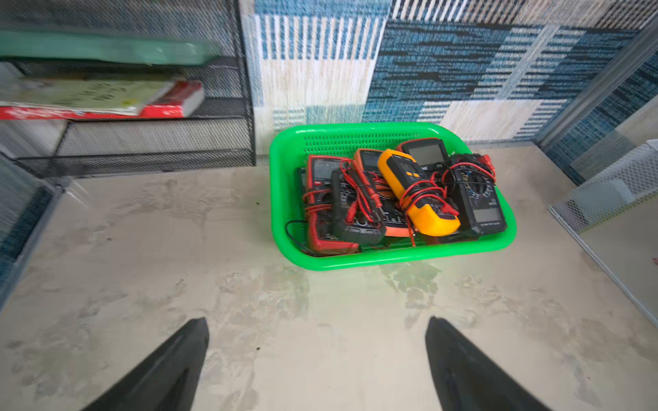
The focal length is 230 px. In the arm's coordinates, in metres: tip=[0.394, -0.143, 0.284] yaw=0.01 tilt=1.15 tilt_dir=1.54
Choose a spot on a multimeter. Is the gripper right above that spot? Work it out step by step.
Multimeter: at (433, 214)
Where the gripper would land: (298, 375)
Error right in the image: about 0.155 m
Error up in the image: about 0.146 m
Image right, in the arm's axes = (cos(yaw), sin(yaw)) = (cos(0.01), sin(0.01)) = (1.000, 0.010)
Image up, in the arm's axes = (-sin(yaw), cos(yaw)) = (-0.010, 1.000)
Move = error right * image right + error up * image up = 0.155 * (1.000, 0.010) + 0.146 * (-0.010, 1.000) = (0.154, 0.148) m
Goal = tip + move = (0.394, -0.143) + (0.154, 0.148) = (0.548, 0.005) m
Distance to move = sqrt(0.154^2 + 0.148^2) = 0.214 m
Lined up (within 0.02 m)? 0.214 >= 0.02, so no
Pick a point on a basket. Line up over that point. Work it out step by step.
Basket: at (300, 141)
Where the gripper would land: (298, 375)
Error right in the image: about -0.018 m
Error up in the image: about 0.323 m
Image right, in the arm's axes = (cos(yaw), sin(yaw)) = (cos(0.01), sin(0.01)) = (1.000, 0.010)
Image up, in the arm's axes = (-sin(yaw), cos(yaw)) = (-0.010, 1.000)
Move = error right * image right + error up * image up = -0.018 * (1.000, 0.010) + 0.323 * (-0.010, 1.000) = (-0.021, 0.323) m
Goal = tip + move = (0.394, -0.143) + (-0.021, 0.323) = (0.373, 0.180) m
Distance to move = sqrt((-0.021)^2 + 0.323^2) = 0.324 m
Already lined up (within 0.02 m)? 0.324 >= 0.02, so no
